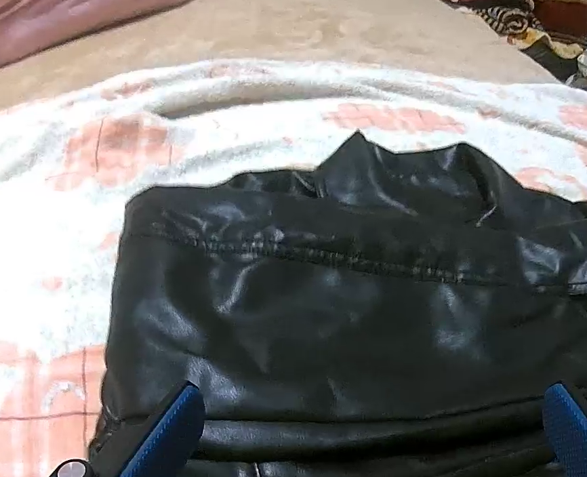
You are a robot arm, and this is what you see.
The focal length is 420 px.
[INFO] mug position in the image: mug not found
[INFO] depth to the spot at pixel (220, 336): 19.8 cm
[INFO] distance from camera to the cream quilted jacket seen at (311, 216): not in view
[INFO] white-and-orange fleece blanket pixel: (33, 261)
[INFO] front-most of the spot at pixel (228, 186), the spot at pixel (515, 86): the spot at pixel (228, 186)
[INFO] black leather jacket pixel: (372, 328)
